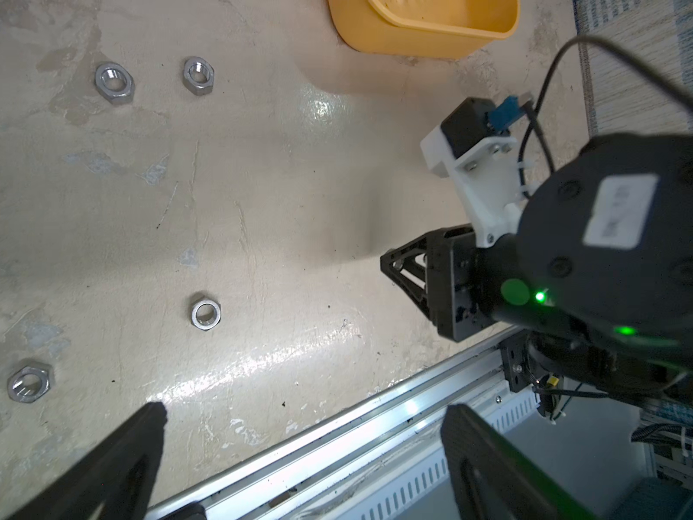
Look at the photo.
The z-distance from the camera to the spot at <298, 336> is 0.280 m.
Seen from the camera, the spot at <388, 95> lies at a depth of 0.344 m.
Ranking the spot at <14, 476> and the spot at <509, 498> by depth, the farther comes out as the spot at <14, 476>.
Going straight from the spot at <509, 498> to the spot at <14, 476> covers 0.287 m.
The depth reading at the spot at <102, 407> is 0.195 m.
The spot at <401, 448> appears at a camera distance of 0.348 m.
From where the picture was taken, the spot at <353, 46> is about 0.308 m away.
